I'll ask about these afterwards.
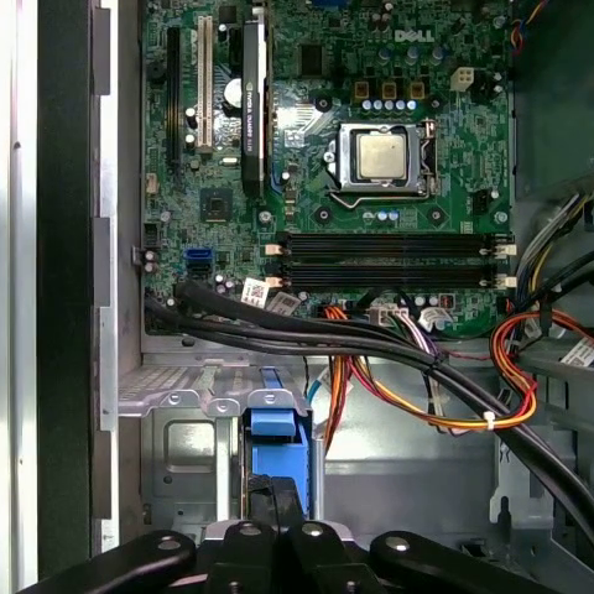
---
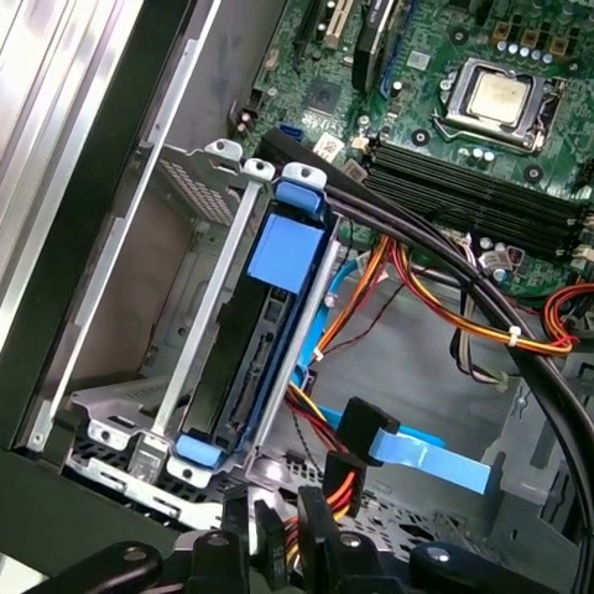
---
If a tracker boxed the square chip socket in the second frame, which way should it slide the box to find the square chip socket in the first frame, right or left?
left
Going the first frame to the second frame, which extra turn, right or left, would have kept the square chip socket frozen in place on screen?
right
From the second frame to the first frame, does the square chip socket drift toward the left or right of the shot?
left
